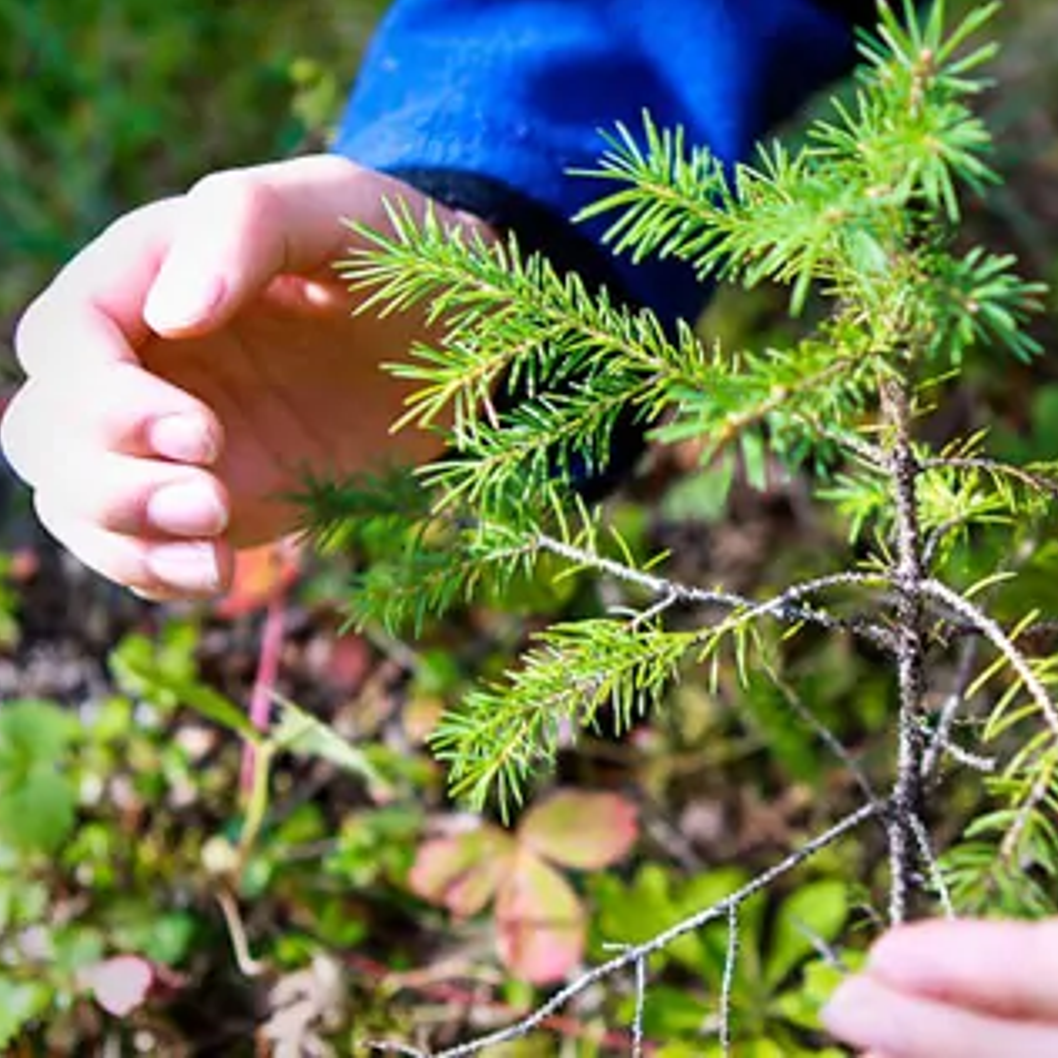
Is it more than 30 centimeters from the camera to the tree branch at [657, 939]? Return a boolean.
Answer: true
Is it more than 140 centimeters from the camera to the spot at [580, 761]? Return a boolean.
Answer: false
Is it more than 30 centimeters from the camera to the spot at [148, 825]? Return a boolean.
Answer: true
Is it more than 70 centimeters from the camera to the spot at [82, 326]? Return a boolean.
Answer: false
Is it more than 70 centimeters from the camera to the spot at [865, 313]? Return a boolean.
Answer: false
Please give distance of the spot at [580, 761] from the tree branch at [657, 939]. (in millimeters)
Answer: Estimated: 213 millimeters.
